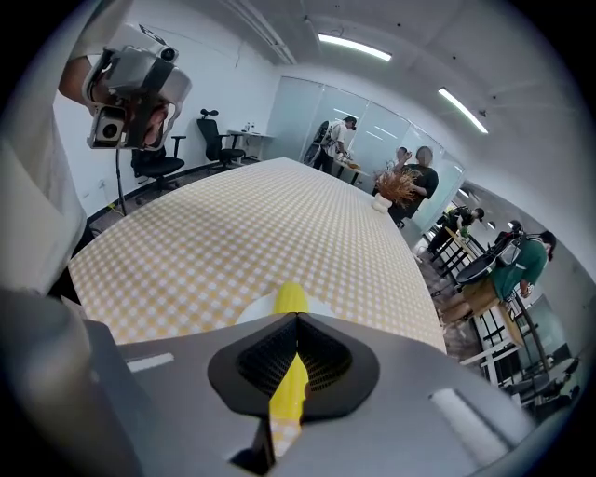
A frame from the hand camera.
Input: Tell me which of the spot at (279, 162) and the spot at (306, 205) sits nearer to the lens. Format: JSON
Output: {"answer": "spot at (306, 205)"}
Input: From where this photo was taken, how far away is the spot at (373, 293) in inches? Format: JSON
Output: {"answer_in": 10.4}
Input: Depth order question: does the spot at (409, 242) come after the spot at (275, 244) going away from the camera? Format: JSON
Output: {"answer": true}
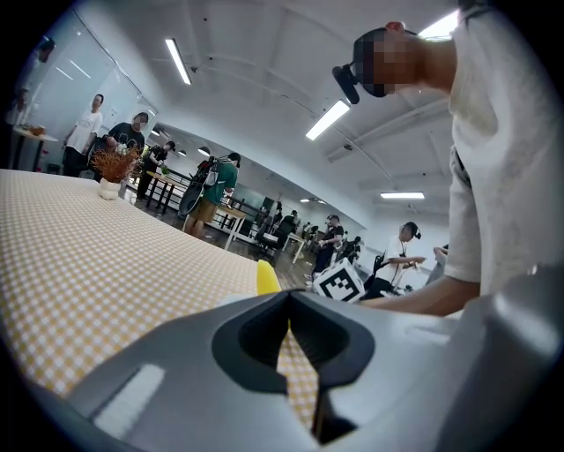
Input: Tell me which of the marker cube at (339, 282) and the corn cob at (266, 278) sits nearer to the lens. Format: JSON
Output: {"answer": "marker cube"}
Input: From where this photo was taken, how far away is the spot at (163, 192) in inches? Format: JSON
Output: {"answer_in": 96.9}
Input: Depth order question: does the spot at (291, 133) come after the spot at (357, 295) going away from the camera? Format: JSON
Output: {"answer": true}
